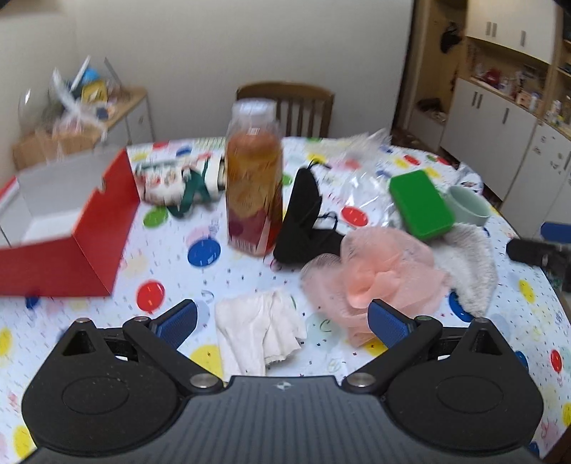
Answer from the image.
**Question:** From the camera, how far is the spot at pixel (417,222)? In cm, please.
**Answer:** 33.3 cm.

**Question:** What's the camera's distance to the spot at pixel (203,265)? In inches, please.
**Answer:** 12.6 in.

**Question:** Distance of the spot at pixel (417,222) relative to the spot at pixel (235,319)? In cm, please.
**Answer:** 26.5 cm.

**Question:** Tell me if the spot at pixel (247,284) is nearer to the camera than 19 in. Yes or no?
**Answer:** Yes.

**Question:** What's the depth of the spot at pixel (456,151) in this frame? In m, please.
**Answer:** 2.042 m.

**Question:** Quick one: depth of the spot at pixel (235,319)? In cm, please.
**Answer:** 24.8 cm.

